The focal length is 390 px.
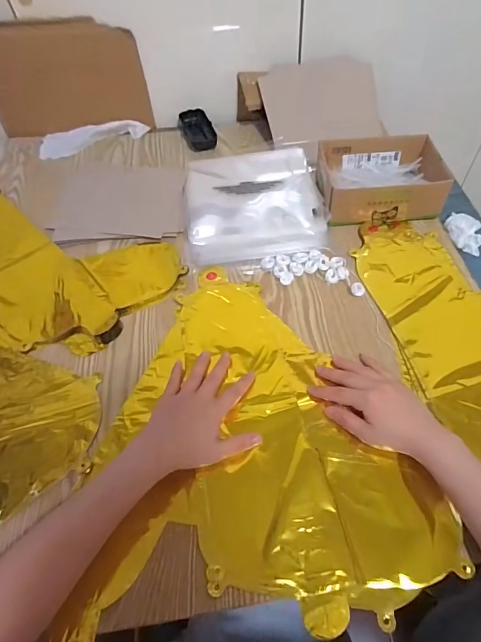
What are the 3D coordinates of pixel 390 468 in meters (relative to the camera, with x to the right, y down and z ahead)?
(0.161, 0.157, 0.405)

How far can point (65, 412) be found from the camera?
0.47 metres

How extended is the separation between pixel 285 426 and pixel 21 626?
0.28m

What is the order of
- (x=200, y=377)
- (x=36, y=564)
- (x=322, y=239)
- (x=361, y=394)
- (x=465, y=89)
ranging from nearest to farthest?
(x=36, y=564)
(x=361, y=394)
(x=200, y=377)
(x=322, y=239)
(x=465, y=89)

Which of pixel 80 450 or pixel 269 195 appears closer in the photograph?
pixel 80 450

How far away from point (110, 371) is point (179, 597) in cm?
26.2

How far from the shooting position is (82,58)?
2.385 ft

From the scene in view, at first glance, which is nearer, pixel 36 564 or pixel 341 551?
pixel 36 564

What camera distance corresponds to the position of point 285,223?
61.5 cm

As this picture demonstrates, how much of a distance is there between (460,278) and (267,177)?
0.35 meters

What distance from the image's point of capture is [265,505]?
15.75 inches

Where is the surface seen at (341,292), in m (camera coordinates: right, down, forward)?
(0.144, -0.041, 0.549)

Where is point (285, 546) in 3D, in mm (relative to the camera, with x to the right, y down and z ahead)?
(45, 221, 377)

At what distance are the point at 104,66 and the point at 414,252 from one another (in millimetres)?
642

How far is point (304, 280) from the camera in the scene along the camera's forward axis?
564 mm

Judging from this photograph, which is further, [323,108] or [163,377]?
[323,108]

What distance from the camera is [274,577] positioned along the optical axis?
36.3 cm

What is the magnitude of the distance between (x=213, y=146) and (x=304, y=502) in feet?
2.10

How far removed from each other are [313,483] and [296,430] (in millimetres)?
58

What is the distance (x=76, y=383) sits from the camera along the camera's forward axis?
0.49 m

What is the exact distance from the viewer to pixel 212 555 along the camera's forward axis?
0.37 meters

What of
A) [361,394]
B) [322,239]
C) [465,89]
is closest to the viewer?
[361,394]

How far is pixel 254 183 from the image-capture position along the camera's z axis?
0.67 meters
